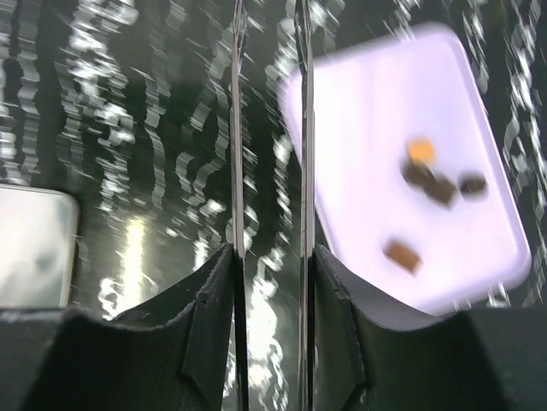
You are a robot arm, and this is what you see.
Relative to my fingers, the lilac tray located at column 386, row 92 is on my right.
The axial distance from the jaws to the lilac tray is 26.8 cm.
